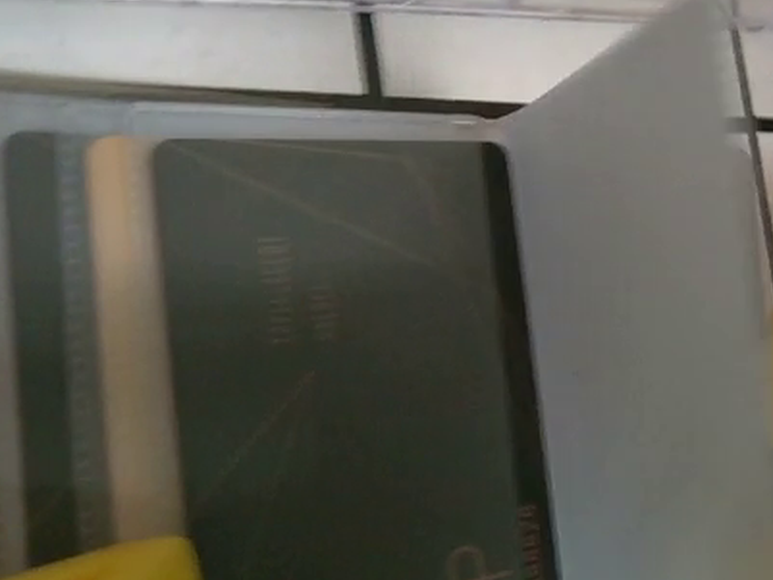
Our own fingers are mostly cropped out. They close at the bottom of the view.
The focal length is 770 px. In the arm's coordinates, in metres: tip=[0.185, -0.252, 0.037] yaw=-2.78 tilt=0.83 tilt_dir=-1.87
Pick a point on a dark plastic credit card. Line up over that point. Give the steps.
Dark plastic credit card: at (342, 448)
Going straight down, the gripper lands at: (393, 555)
Error right in the picture ≈ -0.008 m
Error up in the picture ≈ 0.015 m
Picture right, in the arm's axes = (cos(yaw), sin(yaw)) = (cos(-2.78), sin(-2.78)) = (-0.935, -0.354)
Picture up, in the arm's axes = (-sin(yaw), cos(yaw)) = (0.354, -0.935)
Move = error right · picture right + error up · picture up = -0.008 · (-0.935, -0.354) + 0.015 · (0.354, -0.935) = (0.013, -0.011) m
New position = tip + move = (0.185, -0.252) + (0.013, -0.011) = (0.198, -0.263) m
Distance to move = √(0.013² + (-0.011)²) = 0.017 m
Lined up before moving (within 0.02 m)? 0.017 < 0.02, so yes
